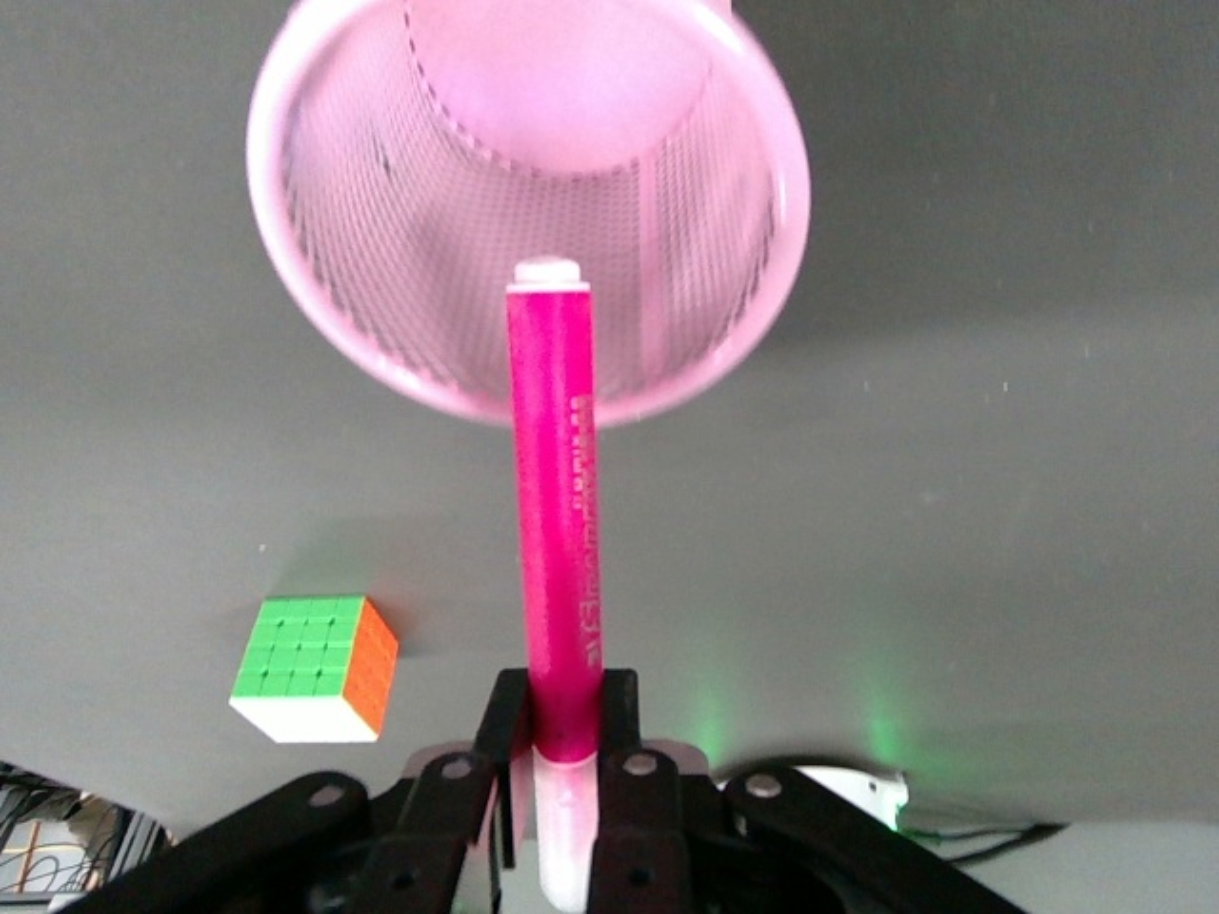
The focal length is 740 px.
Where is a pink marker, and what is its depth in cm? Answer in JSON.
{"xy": [547, 296], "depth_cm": 12.0}
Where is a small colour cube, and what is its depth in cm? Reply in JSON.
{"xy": [315, 675], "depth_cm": 37.9}
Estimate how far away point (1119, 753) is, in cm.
57.1
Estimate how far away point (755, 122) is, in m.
0.111
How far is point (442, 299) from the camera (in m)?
0.159
